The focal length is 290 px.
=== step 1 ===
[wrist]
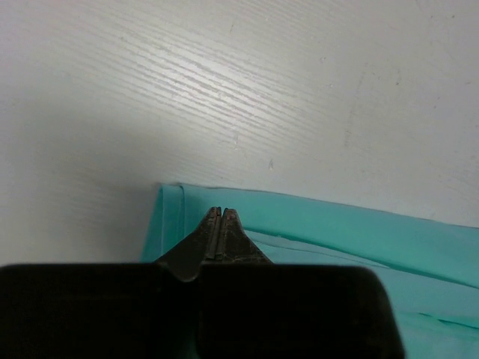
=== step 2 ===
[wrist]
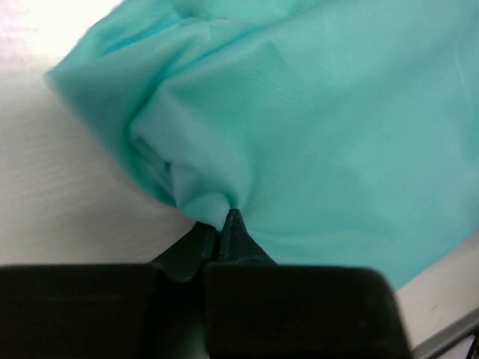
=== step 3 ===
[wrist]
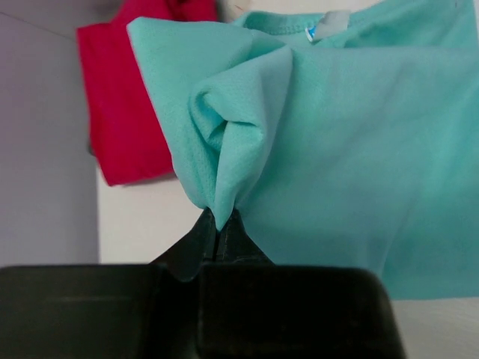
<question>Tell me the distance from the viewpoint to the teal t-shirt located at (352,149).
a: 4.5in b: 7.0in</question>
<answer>b</answer>
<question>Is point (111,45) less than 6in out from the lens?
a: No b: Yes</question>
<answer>a</answer>
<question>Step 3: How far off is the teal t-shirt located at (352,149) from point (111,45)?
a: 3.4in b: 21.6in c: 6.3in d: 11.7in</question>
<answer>d</answer>
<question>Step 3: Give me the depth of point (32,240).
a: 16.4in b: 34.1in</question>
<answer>a</answer>
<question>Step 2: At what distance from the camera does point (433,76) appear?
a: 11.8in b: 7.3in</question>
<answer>b</answer>
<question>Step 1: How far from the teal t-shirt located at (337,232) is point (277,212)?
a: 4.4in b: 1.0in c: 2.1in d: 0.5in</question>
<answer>c</answer>
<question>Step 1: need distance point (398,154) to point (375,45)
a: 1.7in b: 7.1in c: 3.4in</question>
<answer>c</answer>
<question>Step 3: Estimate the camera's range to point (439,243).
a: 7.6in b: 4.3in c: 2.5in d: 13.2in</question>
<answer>a</answer>
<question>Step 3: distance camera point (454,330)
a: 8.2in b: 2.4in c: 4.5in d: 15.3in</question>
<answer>a</answer>
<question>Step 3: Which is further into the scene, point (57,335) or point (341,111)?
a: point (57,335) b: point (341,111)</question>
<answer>b</answer>
